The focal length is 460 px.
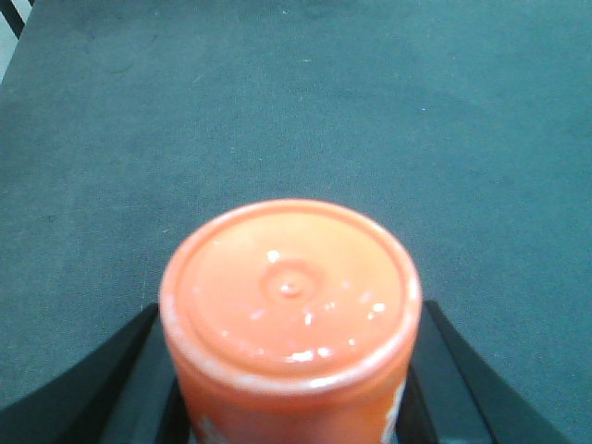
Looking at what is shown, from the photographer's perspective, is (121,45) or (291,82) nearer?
(291,82)

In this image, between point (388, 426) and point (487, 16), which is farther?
point (487, 16)

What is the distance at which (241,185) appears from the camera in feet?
1.71

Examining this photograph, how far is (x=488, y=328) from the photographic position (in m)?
0.41

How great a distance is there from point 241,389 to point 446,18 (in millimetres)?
718

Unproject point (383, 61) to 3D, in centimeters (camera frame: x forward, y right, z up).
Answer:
(63.3, 13.2, 19.3)

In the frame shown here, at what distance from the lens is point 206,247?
9.0 cm

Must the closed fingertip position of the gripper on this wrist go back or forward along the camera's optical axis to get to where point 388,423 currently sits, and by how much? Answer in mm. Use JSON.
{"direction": "back", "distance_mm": 38}

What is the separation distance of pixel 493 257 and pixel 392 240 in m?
0.40

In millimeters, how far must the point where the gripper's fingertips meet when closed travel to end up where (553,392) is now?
354

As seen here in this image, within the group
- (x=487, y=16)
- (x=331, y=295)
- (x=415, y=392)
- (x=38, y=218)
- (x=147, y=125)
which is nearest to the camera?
(x=331, y=295)

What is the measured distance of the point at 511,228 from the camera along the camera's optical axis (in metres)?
0.47

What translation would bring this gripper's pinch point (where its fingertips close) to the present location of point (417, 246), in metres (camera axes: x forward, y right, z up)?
(0.339, 0.130, -0.014)

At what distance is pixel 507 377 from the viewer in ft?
1.26

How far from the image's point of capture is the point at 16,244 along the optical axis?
0.50 m

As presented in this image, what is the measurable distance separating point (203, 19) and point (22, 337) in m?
0.52

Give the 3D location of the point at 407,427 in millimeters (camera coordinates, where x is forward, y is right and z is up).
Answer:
(88, 23, -43)

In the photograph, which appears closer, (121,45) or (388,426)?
(388,426)

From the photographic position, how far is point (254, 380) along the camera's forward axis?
0.07m

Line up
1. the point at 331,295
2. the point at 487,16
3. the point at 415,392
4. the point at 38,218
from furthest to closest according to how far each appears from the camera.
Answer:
the point at 487,16, the point at 38,218, the point at 415,392, the point at 331,295

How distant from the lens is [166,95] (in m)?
0.63

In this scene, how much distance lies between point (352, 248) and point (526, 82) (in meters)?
0.60

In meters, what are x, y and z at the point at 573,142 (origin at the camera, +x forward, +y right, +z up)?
(0.525, 0.322, 0.067)

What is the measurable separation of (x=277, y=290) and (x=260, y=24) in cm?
68.7

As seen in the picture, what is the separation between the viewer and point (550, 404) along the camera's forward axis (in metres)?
0.37

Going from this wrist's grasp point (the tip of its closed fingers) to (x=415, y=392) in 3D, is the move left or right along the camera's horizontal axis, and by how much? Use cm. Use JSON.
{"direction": "right", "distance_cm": 3.1}

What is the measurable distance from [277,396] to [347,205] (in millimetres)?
431
